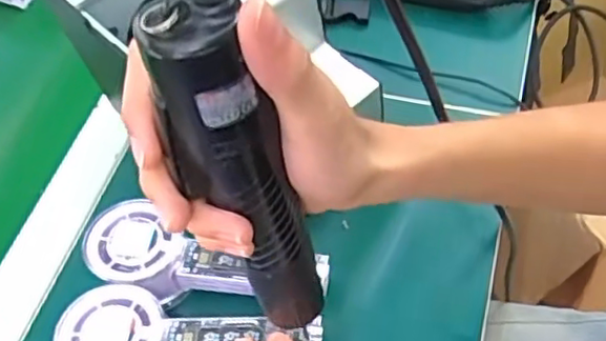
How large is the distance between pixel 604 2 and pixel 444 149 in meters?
1.081

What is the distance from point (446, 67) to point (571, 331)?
28.0 cm

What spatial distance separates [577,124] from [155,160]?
0.726ft

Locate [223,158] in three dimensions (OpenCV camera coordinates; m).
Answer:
(-0.027, -0.004, 0.261)

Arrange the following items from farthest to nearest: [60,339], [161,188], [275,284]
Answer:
[60,339], [275,284], [161,188]

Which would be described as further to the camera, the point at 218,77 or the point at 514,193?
the point at 514,193

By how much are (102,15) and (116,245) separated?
0.487 feet

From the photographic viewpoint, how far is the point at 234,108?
0.810 ft

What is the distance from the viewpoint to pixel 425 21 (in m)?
0.601

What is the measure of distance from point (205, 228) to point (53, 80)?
38.4 cm

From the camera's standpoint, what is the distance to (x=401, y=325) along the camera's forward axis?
1.551 ft

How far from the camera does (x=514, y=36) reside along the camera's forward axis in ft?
1.937

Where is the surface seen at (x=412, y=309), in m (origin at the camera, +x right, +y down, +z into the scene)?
(0.080, 0.101, 0.478)

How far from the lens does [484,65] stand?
0.567 metres

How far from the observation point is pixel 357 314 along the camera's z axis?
0.476m

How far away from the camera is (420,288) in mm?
480

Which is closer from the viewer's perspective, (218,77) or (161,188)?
(218,77)

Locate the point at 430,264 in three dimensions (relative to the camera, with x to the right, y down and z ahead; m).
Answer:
(0.094, 0.069, 0.481)

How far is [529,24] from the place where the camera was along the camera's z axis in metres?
0.591

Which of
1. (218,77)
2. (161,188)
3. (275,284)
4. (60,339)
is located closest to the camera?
(218,77)

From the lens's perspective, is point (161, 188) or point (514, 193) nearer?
point (161, 188)

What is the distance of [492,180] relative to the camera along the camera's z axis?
0.338 m

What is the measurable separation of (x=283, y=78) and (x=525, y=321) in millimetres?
487
